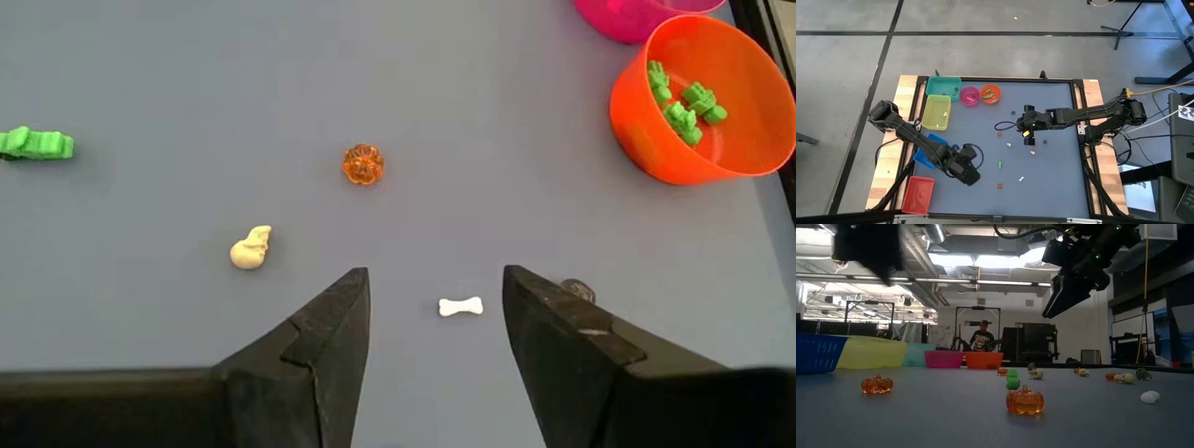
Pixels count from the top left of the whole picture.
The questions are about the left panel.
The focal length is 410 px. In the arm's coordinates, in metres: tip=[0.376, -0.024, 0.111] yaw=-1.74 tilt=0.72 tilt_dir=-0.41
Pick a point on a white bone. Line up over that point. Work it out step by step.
White bone: pixel (460, 306)
Where the gripper would land: (372, 326)
Gap right in the image ≈ 0.049 m
Gap up in the image ≈ 0.011 m
Image right, in the arm's axes = (cos(yaw), sin(yaw)) = (cos(-1.74), sin(-1.74)) = (-0.168, -0.986)
Image up, in the arm's axes = (-sin(yaw), cos(yaw)) = (0.986, -0.168)
Move = gap right · image right + gap up · image up = 0.049 · (-0.168, -0.986) + 0.011 · (0.986, -0.168) = (0.003, -0.050) m
New position = tip + move = (0.376, -0.024) + (0.003, -0.050) = (0.379, -0.074) m
Length of the move = √(0.003² + (-0.050)²) = 0.050 m
Lined up already (within 0.02 m)? 0.050 ≥ 0.02, so no
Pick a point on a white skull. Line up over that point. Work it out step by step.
White skull: pixel (250, 249)
Where the gripper would land: (372, 326)
Gap right in the image ≈ -0.063 m
Gap up in the image ≈ 0.034 m
Image right, in the arm's axes = (cos(yaw), sin(yaw)) = (cos(-1.74), sin(-1.74)) = (-0.168, -0.986)
Image up, in the arm's axes = (-sin(yaw), cos(yaw)) = (0.986, -0.168)
Move = gap right · image right + gap up · image up = -0.063 · (-0.168, -0.986) + 0.034 · (0.986, -0.168) = (0.044, 0.056) m
New position = tip + move = (0.376, -0.024) + (0.044, 0.056) = (0.420, 0.032) m
Length of the move = √(0.044² + 0.056²) = 0.071 m
Lined up already (within 0.02 m)? 0.071 ≥ 0.02, so no
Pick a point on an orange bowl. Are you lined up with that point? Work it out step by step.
Orange bowl: pixel (671, 152)
Where the gripper would land: (372, 326)
Gap right in the image ≈ 0.182 m
Gap up in the image ≈ 0.106 m
Image right, in the arm's axes = (cos(yaw), sin(yaw)) = (cos(-1.74), sin(-1.74)) = (-0.168, -0.986)
Image up, in the arm's axes = (-sin(yaw), cos(yaw)) = (0.986, -0.168)
Move = gap right · image right + gap up · image up = 0.182 · (-0.168, -0.986) + 0.106 · (0.986, -0.168) = (0.074, -0.197) m
New position = tip + move = (0.376, -0.024) + (0.074, -0.197) = (0.450, -0.221) m
Length of the move = √(0.074² + (-0.197)²) = 0.210 m
Lined up (within 0.02 m)? 0.210 ≥ 0.02, so no
